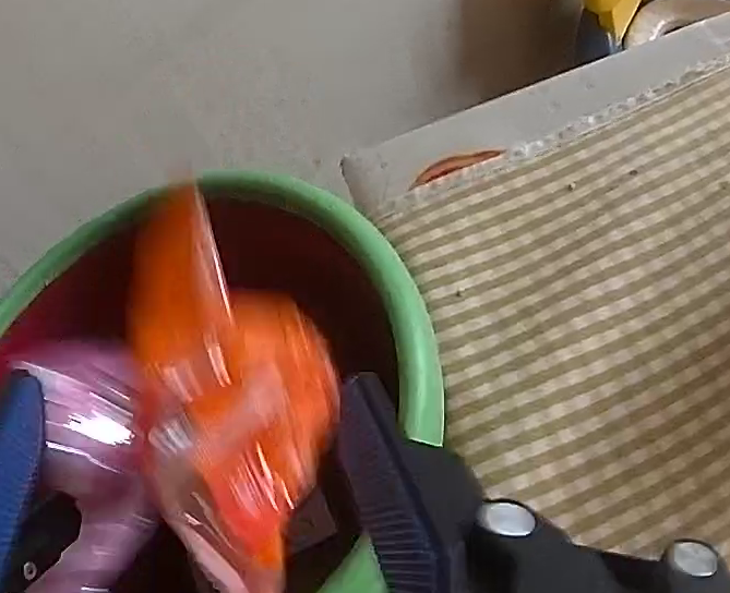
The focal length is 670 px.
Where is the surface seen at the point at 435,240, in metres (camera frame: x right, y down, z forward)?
(0.033, -0.025, 0.305)

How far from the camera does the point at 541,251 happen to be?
11.55 inches

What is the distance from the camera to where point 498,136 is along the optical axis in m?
0.333

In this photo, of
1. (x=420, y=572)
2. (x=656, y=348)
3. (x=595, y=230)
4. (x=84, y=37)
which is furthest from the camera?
(x=84, y=37)

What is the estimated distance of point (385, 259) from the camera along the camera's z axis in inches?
10.42

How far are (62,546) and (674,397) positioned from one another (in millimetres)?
229

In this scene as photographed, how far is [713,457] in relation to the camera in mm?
229

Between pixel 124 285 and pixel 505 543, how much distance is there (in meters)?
0.317

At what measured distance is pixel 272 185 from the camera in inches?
11.79

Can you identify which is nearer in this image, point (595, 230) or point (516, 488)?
point (516, 488)

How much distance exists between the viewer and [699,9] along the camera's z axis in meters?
0.730

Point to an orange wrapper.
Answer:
(230,416)

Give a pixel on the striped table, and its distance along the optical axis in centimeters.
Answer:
[623, 362], 25.9 centimeters

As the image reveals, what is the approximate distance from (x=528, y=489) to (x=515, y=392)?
39mm

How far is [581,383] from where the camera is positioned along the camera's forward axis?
10.16 inches

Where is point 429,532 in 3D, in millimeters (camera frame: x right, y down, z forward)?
(10, 31, 87)

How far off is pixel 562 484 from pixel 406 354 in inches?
3.11

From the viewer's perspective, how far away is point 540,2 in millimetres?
737

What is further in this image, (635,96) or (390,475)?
(635,96)
